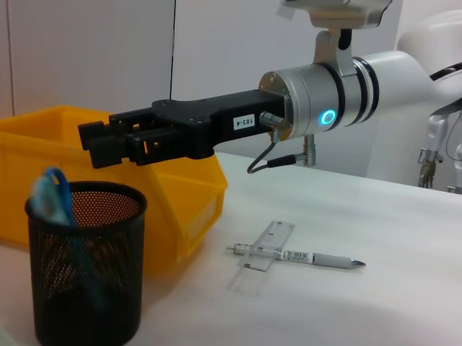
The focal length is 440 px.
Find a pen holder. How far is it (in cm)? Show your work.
Position in the image: (87, 264)
Opposite edges: (31, 263), (142, 263)
Size in the image = 142 - 31 = 111 px
Physical size ≈ 7.6 cm
Depth = focal length × physical size / size in the image = 440 × 7.6 / 111 = 30.1 cm
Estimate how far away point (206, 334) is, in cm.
35.0
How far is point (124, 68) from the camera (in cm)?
66.1
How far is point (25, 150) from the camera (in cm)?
40.1
